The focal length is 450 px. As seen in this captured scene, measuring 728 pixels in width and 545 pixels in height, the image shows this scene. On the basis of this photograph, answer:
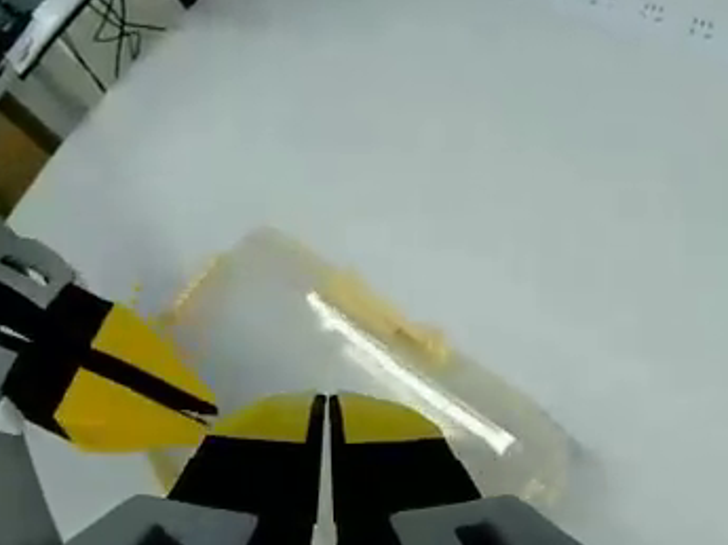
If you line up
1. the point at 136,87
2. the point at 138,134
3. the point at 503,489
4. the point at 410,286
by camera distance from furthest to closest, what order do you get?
1. the point at 136,87
2. the point at 138,134
3. the point at 410,286
4. the point at 503,489

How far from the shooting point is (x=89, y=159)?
0.475 meters

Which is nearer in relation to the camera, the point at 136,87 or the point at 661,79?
the point at 661,79

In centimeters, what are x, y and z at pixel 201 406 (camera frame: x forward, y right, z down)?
(14.3, -5.4, 4.8)

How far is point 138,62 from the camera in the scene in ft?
1.824

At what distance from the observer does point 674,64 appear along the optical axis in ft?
0.744

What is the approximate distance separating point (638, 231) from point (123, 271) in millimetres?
380

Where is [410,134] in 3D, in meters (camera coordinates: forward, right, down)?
(0.291, 0.032, -0.092)

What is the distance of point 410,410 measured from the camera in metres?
0.106

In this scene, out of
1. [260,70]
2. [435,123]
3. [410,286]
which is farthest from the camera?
[260,70]

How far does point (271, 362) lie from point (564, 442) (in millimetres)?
167

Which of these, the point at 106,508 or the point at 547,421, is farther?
the point at 106,508

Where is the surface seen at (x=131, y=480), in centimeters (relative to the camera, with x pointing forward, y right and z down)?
(25.4, -15.1, 15.1)

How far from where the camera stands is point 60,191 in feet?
1.561

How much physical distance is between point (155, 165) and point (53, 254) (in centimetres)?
27.7

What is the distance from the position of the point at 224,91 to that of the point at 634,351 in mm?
413

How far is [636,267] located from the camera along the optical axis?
0.198 metres

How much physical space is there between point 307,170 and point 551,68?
190 mm

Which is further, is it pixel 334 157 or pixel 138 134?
pixel 138 134

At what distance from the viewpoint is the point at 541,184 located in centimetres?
23.8

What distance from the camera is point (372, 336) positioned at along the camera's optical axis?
0.242m

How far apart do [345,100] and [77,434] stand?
0.295m

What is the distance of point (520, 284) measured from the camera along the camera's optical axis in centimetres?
22.2
